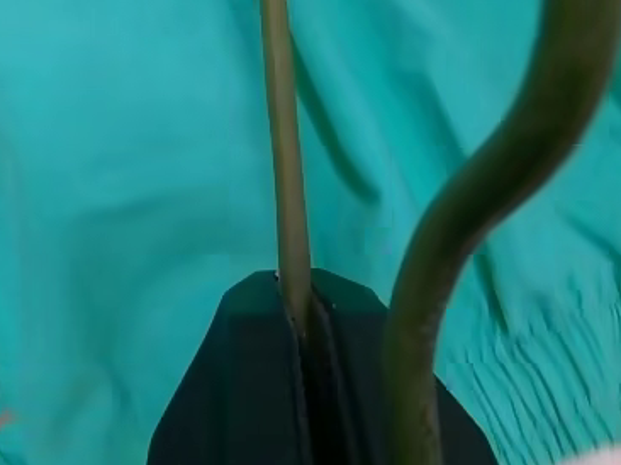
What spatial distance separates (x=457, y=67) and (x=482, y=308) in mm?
54

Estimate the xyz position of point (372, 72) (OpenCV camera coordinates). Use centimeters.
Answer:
(1.3, -3.6, 15.1)

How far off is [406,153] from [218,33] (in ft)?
0.161

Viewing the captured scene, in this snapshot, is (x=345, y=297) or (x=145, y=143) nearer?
(x=345, y=297)

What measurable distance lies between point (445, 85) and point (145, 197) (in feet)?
0.231

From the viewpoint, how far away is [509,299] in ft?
0.499

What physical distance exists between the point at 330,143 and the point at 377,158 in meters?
0.011

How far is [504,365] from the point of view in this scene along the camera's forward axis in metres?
0.152

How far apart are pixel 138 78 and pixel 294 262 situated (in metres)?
0.074

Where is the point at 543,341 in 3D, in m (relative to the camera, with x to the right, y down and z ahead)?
(0.051, 0.024, 0.154)

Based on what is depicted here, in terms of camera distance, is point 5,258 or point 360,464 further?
point 5,258

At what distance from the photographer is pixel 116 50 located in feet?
0.472

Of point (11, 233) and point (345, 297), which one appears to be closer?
point (345, 297)

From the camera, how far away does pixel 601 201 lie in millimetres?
162

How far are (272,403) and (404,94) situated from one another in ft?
0.331

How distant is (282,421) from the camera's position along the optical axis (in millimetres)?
64

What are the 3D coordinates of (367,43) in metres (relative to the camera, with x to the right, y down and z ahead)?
(0.012, -0.042, 0.151)

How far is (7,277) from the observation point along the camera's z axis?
141mm

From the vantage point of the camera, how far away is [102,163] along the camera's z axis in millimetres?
141

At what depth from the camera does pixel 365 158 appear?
148 mm

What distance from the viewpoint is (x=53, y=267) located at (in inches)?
5.56
